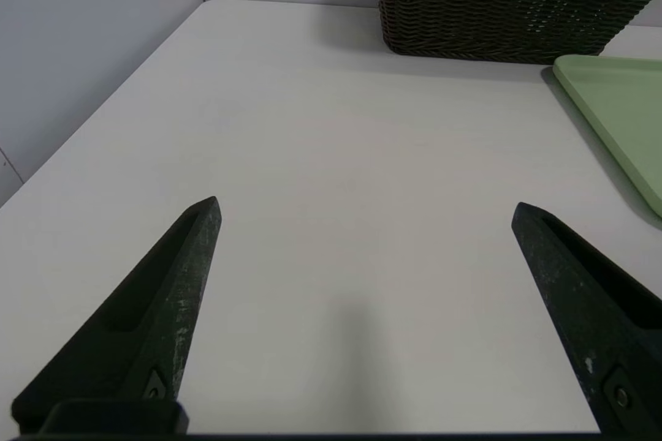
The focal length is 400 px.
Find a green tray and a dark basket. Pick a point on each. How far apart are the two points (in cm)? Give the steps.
Green tray: at (653, 103), depth ≈ 37.2 cm
Dark basket: at (517, 31), depth ≈ 40.2 cm
Difference in the image plane ≈ 14.3 cm
Depth difference = 40.2 - 37.2 = 3.0 cm
Distance = √(difference in the image plane² + depth difference²) = √(14.3² + 3.0²) = 14.6 cm
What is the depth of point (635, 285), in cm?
8.5
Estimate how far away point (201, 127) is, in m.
0.319
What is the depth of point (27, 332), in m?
0.188
